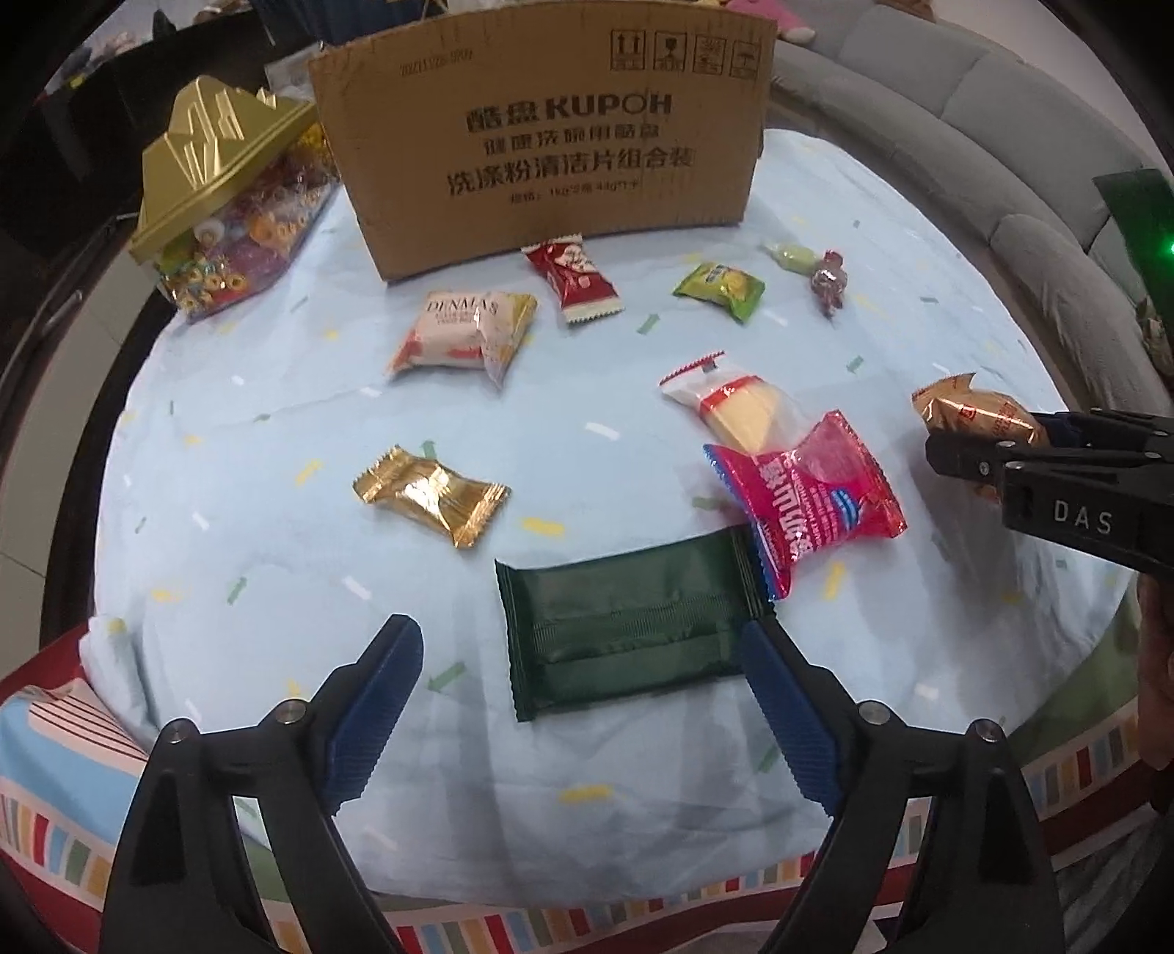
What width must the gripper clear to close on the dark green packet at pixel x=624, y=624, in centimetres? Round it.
5

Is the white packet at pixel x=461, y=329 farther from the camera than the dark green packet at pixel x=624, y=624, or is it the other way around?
white packet

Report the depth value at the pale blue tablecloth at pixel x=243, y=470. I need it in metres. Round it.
0.18

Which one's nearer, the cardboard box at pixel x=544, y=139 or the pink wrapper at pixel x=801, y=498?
pink wrapper

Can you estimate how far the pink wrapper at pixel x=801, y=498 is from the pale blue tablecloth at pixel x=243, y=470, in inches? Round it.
10

